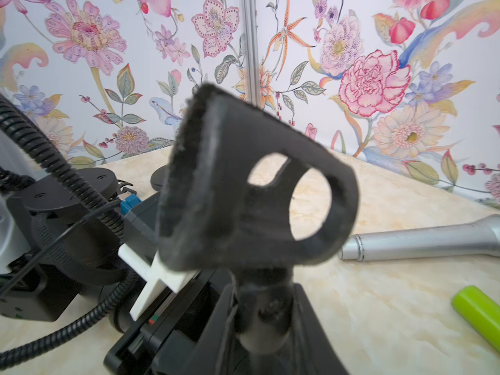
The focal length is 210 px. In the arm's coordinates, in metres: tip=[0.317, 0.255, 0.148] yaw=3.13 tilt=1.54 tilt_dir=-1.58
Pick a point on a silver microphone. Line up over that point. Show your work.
Silver microphone: pixel (498, 236)
Where the gripper would land: below the image
Gap right in the image: about 0.275 m
Gap up in the image: about 0.133 m
Image right, in the arm's axes = (cos(yaw), sin(yaw)) = (cos(3.13), sin(3.13)) = (-1.000, 0.012)
Image up, in the arm's axes = (-sin(yaw), cos(yaw)) = (-0.012, -1.000)
Move = gap right * image right + gap up * image up = 0.275 * (-1.000, 0.012) + 0.133 * (-0.012, -1.000) = (-0.277, -0.130) m
New position = tip + move = (0.317, 0.255) + (-0.277, -0.130) = (0.040, 0.125) m
Distance to move = sqrt((-0.277)^2 + (-0.130)^2) = 0.306 m
Lined up to begin with (within 0.02 m)? 0.306 >= 0.02, so no
